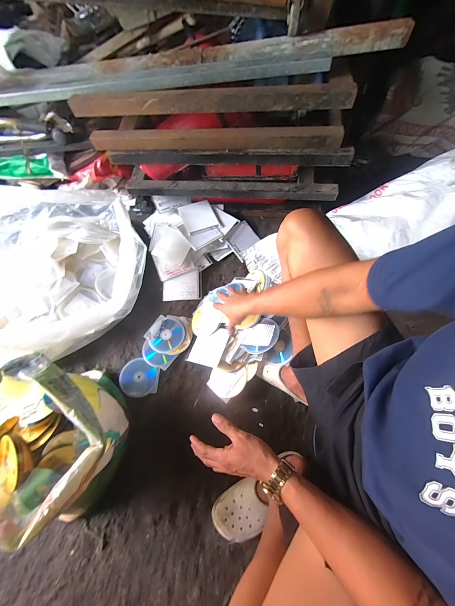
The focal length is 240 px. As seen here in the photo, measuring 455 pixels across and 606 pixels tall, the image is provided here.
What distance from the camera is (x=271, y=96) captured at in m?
0.56

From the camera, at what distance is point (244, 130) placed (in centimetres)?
64.8

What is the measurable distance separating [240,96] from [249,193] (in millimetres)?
264

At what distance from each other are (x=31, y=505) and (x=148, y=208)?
0.93m

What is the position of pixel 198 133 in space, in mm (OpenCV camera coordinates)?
(-81, -467, 669)

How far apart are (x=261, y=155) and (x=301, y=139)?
0.11m

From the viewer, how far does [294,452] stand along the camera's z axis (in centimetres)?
62.5

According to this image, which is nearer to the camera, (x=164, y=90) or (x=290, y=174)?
(x=164, y=90)

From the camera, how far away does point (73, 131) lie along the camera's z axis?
0.75 metres

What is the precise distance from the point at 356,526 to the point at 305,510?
0.07 metres

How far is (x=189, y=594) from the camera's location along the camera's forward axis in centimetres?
53.7

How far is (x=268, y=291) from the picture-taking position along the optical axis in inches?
20.05

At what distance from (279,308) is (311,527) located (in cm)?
33.6

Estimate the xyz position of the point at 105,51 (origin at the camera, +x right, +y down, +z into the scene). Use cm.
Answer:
(-35.8, -74.0, 71.3)

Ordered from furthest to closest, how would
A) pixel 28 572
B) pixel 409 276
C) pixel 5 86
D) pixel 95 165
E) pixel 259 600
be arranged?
1. pixel 95 165
2. pixel 5 86
3. pixel 28 572
4. pixel 259 600
5. pixel 409 276

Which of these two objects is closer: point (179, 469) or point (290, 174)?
point (179, 469)

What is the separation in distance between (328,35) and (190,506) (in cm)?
117.4

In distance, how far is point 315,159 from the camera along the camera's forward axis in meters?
0.67

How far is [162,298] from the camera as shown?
87.4 centimetres

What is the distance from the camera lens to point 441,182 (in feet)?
2.32

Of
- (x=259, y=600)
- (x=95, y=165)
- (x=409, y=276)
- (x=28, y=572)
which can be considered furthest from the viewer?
(x=95, y=165)

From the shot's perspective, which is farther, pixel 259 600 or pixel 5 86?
pixel 5 86

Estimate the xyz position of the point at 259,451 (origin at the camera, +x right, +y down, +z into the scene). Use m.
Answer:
(0.053, 0.246, 0.402)
